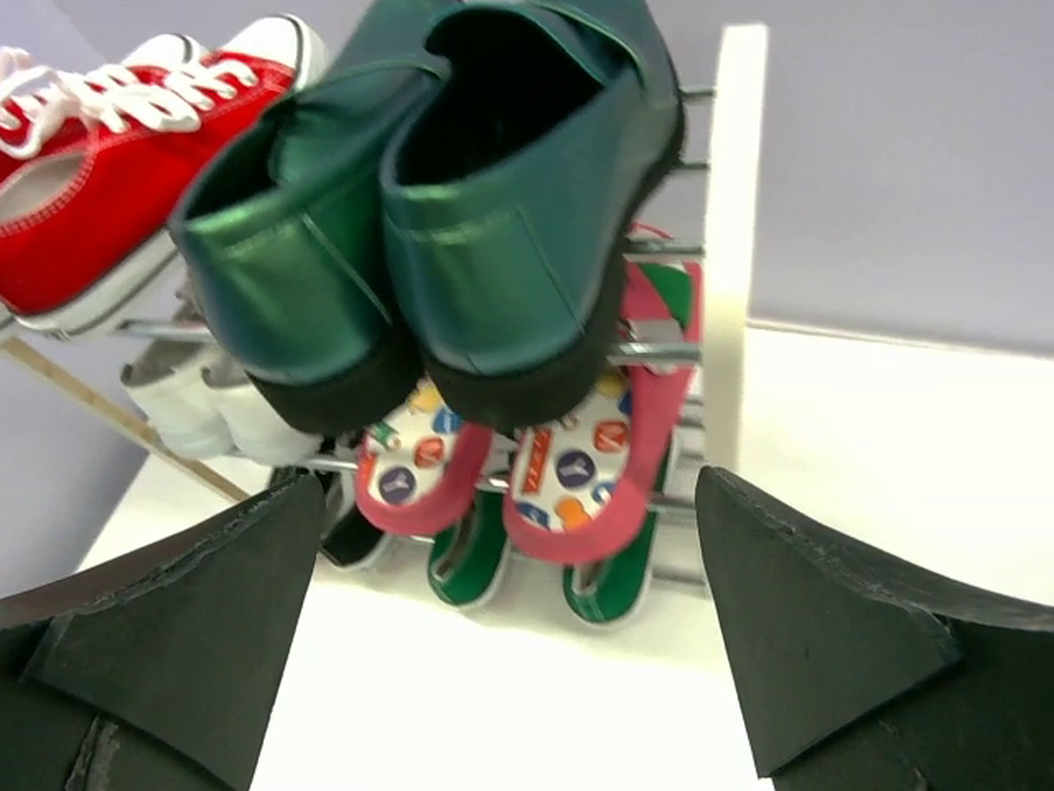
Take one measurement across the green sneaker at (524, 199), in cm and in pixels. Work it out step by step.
Real size: about 9.2 cm
Edges: (387, 150), (622, 234)
Apparent size = sqrt((622 - 387)^2 + (234 - 150)^2) = 250 px
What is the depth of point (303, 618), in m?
0.62
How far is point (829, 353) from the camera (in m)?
0.64
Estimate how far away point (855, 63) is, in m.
0.43
